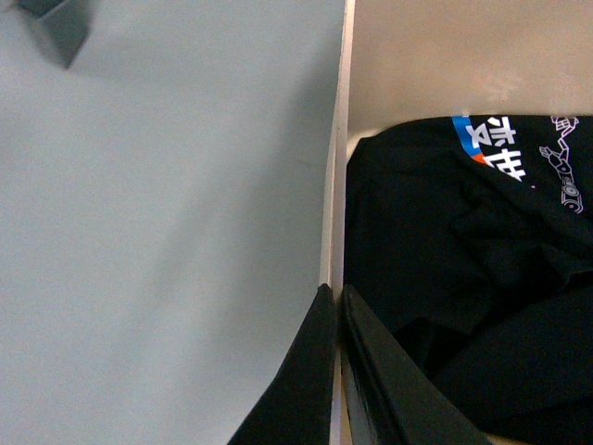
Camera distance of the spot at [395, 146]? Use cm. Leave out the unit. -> 28.4
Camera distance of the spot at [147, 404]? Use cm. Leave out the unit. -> 28.8
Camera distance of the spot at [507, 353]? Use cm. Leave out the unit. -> 22.2
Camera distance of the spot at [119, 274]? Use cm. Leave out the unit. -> 31.5
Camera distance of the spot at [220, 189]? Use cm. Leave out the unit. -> 33.0
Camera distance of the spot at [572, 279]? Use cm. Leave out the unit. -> 23.5
